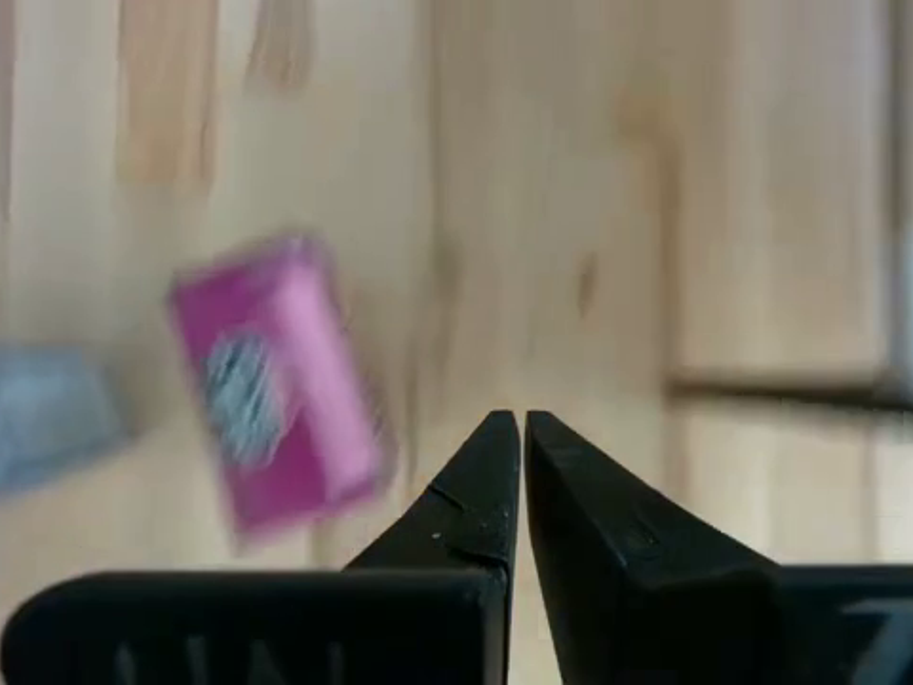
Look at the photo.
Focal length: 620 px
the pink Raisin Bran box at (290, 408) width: 4 cm
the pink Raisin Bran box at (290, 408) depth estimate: 16 cm
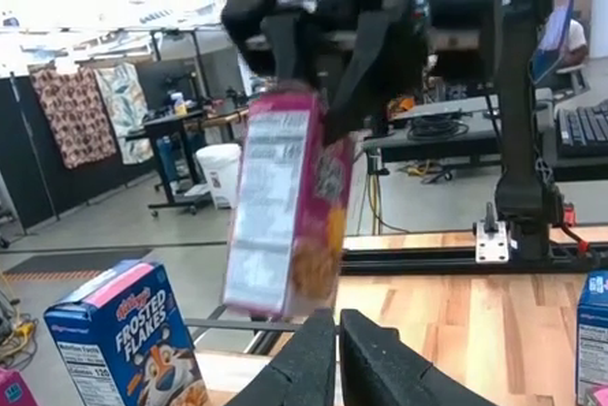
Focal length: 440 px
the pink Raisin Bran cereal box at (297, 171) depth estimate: 24 cm
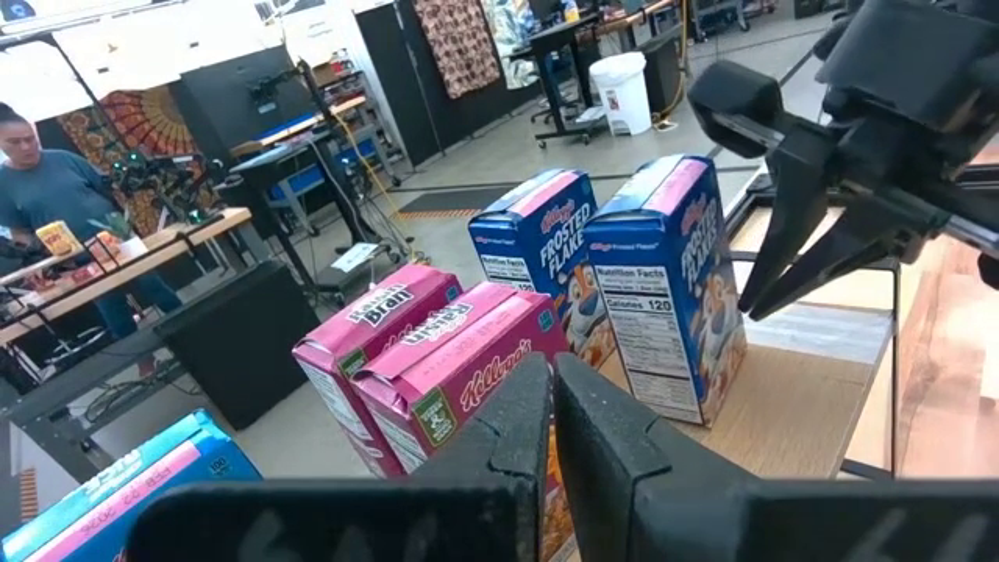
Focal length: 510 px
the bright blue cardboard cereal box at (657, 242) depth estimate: 22 cm
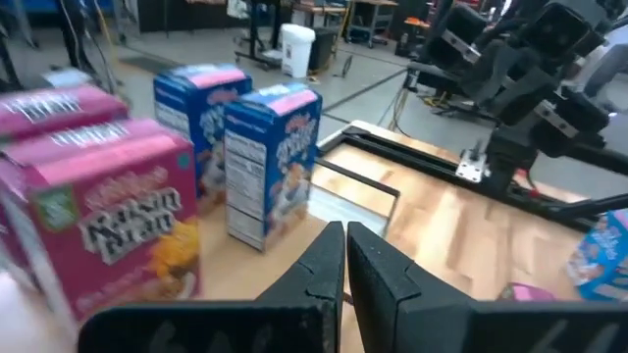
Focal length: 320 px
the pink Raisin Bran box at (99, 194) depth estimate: 13 cm
